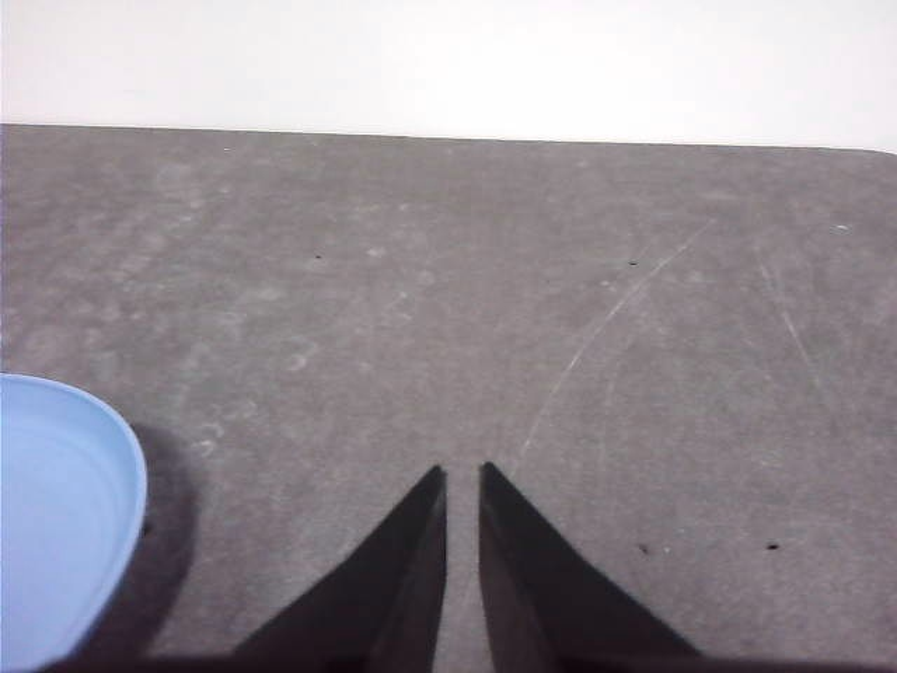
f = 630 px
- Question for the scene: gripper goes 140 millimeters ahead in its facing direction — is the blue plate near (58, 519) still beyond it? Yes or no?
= no
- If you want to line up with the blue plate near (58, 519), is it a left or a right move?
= left
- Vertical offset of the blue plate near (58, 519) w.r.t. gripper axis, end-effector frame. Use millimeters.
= 84 down
